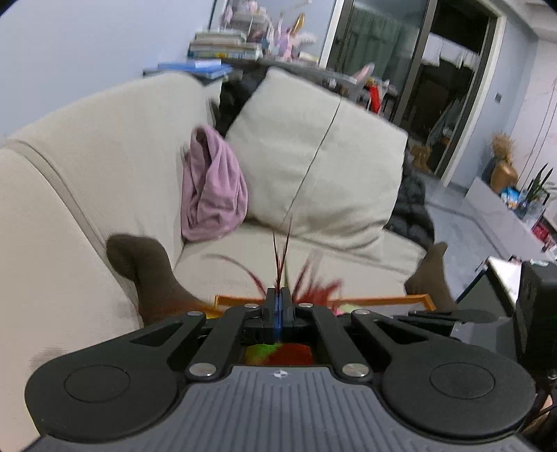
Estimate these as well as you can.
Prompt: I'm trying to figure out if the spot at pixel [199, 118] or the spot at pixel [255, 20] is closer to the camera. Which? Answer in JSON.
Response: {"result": "spot at pixel [199, 118]"}

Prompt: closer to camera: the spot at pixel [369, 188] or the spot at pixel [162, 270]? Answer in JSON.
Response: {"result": "spot at pixel [162, 270]"}

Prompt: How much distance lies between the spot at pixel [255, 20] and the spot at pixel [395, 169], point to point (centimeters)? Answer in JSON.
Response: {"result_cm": 107.1}

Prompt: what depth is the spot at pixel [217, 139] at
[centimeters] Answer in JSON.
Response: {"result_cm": 46.2}

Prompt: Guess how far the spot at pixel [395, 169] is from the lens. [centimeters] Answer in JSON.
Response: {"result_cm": 58.8}

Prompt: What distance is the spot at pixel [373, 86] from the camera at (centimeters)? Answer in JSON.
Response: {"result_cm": 140.2}

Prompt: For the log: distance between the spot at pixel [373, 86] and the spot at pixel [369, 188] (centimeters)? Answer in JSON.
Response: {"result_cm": 126.5}

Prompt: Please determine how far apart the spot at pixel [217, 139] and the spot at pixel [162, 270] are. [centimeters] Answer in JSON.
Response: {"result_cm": 27.1}

